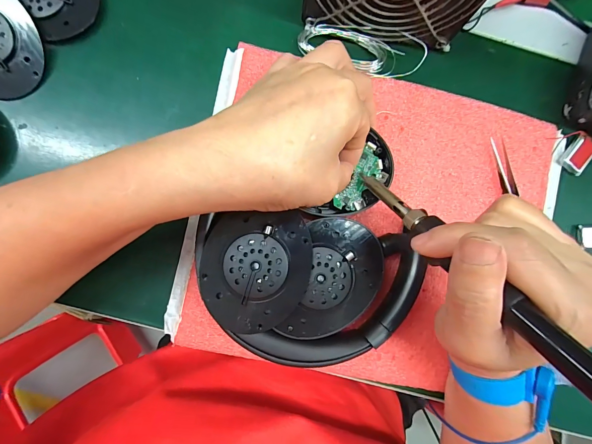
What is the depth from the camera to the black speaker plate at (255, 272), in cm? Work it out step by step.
Edges: (254, 211), (254, 333)
True size across the line of sight: about 7.9 cm
Apparent size = 333 - 211 = 122 px
Focal length: about 310 px
Depth = focal length * true size / apparent size = 310 * 7.9 / 122 = 20.1 cm
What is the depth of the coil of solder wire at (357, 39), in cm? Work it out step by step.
Edges: (297, 42), (424, 60)
True size across the line of sight: about 10.2 cm
Apparent size = sqrt((424 - 297)^2 + (60 - 42)^2) = 128 px
Depth = focal length * true size / apparent size = 310 * 10.2 / 128 = 24.7 cm
